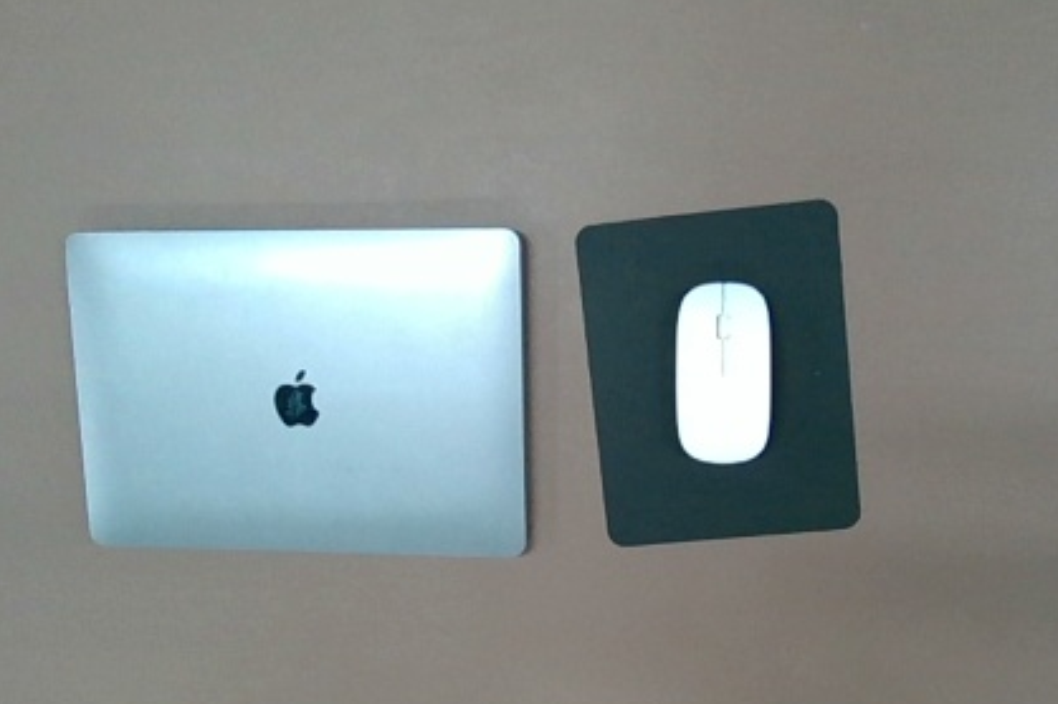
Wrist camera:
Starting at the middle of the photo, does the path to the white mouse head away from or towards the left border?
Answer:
away from
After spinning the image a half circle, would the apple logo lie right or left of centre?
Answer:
right
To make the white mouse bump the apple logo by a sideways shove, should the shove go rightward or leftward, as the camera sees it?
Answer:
leftward
